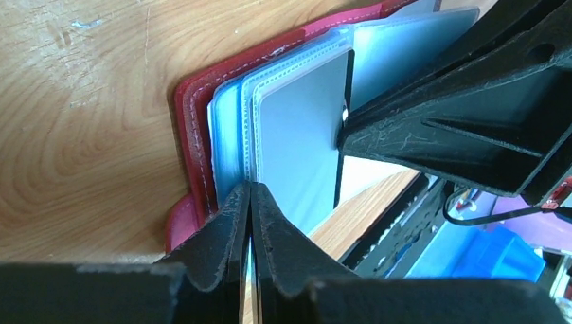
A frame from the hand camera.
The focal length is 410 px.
The distance between the lens and the surface at (x=317, y=14) is 15.3 centimetres.
The depth of the surface at (x=99, y=182) is 10.8 centimetres.
The camera depth at the surface at (x=403, y=207) is 36.0 centimetres.
Comparing the surface at (x=341, y=232) with the surface at (x=173, y=28), the nearer to the camera is the surface at (x=173, y=28).
The surface at (x=40, y=167) has a depth from the camera of 9.3 centimetres.
From the viewpoint of this photo, the surface at (x=157, y=85) is 11.0 centimetres away.
